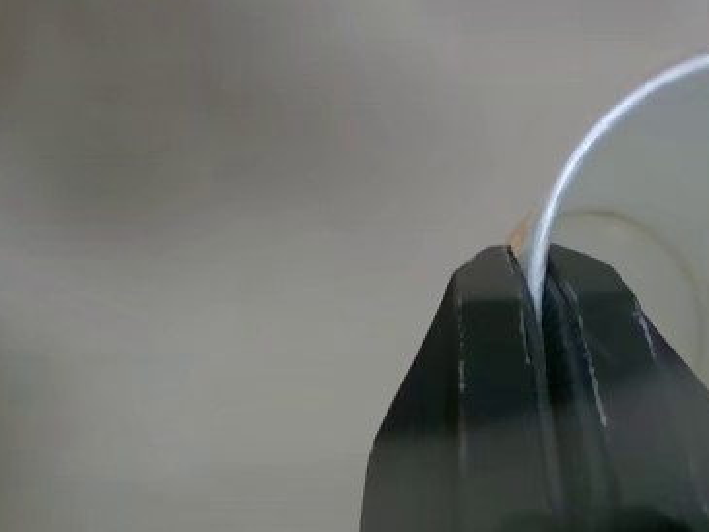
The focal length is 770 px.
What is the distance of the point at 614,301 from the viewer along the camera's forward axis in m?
0.074

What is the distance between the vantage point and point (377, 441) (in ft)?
0.226

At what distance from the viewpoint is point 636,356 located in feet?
0.221

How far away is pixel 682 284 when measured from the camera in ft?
0.460

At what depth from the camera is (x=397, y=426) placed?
2.67 inches

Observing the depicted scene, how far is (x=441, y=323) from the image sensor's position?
0.247 feet

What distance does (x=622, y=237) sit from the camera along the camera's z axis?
132 millimetres

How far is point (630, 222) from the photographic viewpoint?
0.427 ft

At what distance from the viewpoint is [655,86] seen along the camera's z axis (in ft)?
0.271
